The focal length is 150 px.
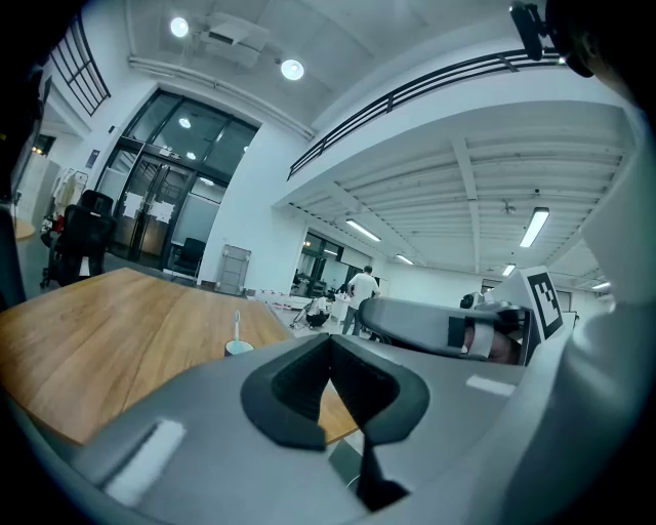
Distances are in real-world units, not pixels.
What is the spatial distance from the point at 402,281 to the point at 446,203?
4.404 metres

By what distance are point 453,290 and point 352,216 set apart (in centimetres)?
450.2

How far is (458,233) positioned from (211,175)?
575.4 cm

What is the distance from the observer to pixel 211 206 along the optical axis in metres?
3.204

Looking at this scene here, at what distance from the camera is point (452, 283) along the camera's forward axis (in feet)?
14.933

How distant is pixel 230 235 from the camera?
3244 mm

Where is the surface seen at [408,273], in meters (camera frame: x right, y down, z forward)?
(3.285, 0.543, 5.707)

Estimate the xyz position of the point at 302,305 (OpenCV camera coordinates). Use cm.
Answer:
(-69.7, 137.9, 454.3)

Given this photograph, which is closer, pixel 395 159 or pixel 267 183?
pixel 395 159

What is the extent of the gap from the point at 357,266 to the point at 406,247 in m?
2.096

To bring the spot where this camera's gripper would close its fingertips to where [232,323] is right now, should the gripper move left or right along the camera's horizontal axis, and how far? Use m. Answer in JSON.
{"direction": "left", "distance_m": 0.433}

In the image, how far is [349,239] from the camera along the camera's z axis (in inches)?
208.34

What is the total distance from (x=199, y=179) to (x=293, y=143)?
2.799 m

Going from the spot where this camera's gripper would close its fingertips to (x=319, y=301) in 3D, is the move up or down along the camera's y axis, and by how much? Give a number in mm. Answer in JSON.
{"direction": "down", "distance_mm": 981}

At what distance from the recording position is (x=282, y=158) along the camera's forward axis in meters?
3.767

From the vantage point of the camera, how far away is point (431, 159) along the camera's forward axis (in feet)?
4.474

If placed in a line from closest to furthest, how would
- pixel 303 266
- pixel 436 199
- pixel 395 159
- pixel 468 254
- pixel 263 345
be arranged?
pixel 263 345 < pixel 395 159 < pixel 436 199 < pixel 468 254 < pixel 303 266

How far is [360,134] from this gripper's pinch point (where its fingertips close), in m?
2.074

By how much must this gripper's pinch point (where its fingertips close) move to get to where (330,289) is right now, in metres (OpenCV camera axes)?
(0.164, 1.061, 5.535)

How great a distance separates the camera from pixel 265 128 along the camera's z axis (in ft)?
11.118

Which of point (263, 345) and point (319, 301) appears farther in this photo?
point (319, 301)

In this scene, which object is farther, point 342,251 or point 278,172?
point 342,251

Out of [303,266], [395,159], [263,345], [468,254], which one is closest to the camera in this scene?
[263,345]

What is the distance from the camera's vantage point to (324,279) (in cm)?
550.4

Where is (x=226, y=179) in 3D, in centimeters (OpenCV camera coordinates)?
(-250.1, -200.1, 322.5)

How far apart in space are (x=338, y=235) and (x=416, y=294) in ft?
12.272

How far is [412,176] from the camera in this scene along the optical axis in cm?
175.8
